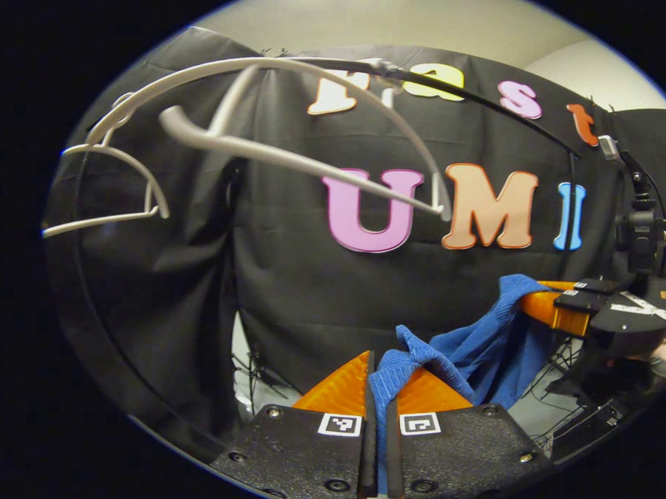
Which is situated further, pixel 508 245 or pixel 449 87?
pixel 508 245

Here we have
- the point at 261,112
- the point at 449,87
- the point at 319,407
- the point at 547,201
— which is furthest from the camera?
the point at 261,112

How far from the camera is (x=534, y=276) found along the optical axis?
1.777 ft

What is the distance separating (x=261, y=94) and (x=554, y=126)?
1.161 metres

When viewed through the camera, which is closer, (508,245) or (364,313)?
(508,245)

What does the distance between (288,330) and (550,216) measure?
1063 millimetres

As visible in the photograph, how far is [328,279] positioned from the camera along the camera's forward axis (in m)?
0.747

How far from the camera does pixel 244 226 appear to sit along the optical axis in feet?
2.605

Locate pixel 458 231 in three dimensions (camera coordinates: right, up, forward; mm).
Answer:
(360, 61, 586)

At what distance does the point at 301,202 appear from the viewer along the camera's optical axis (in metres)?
0.727

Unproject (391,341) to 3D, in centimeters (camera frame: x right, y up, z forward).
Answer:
(19.3, -36.9, 72.6)

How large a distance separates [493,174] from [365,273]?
53.4 centimetres

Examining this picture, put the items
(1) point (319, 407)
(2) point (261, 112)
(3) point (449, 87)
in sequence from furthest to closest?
(2) point (261, 112) > (3) point (449, 87) > (1) point (319, 407)

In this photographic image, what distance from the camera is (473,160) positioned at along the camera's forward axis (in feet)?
1.742

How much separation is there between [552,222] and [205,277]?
1.170m

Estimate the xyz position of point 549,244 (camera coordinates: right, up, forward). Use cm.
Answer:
(71.0, 1.8, 50.7)

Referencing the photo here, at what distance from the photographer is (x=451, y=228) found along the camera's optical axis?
60.0 centimetres

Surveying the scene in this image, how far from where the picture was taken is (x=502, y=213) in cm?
52.9

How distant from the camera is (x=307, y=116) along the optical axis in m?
0.675

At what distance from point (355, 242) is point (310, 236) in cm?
14.9

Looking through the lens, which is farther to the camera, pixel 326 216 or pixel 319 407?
pixel 326 216

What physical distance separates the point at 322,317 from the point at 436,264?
17.40 inches

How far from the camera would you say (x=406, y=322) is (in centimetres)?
69.8
